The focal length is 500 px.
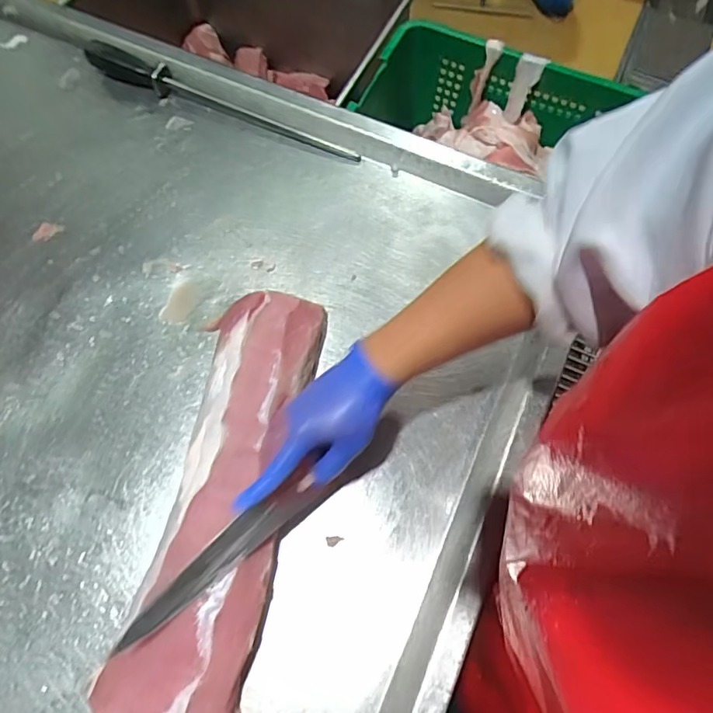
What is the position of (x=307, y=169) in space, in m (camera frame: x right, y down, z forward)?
(-0.065, -0.249, 0.669)

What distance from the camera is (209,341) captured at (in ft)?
1.926

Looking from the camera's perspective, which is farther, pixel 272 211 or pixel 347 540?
pixel 272 211

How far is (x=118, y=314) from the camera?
599 mm

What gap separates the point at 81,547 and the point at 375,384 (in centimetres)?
34.5

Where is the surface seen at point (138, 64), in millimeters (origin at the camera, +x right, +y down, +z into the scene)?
(-302, -404, 695)

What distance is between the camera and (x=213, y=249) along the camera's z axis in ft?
2.076

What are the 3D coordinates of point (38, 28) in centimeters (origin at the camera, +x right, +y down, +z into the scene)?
(-46.9, -48.3, 73.9)

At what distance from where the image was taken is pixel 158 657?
0.436 m

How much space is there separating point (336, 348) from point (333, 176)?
24.5 cm

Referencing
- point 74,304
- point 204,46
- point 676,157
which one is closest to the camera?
point 676,157

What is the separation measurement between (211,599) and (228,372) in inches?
8.33

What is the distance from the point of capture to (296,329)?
0.546 m

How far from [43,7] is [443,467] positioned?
2.805ft

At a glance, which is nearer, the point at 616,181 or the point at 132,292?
the point at 616,181

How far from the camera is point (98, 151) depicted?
67.2 centimetres

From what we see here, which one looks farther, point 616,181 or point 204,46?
point 204,46

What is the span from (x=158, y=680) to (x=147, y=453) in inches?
8.39

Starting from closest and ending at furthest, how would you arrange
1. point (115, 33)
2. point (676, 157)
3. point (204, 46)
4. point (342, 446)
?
1. point (676, 157)
2. point (342, 446)
3. point (115, 33)
4. point (204, 46)

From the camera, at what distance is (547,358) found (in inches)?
21.83

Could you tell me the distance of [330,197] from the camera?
65.8 cm

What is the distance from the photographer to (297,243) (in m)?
0.642

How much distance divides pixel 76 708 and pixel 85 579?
11.0cm
